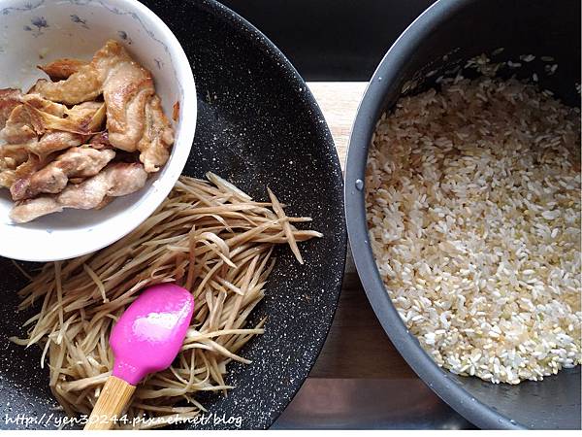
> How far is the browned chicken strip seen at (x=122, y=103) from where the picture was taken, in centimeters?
It's about 53.0 centimeters away.
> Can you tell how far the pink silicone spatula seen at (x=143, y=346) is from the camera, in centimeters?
Looks like 53.1 centimeters.
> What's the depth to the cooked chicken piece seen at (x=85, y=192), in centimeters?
The depth is 52.2 centimeters.
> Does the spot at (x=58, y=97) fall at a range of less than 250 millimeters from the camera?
no
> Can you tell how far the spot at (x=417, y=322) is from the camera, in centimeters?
Maybe 52.7 centimeters.
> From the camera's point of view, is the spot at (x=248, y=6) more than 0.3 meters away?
yes
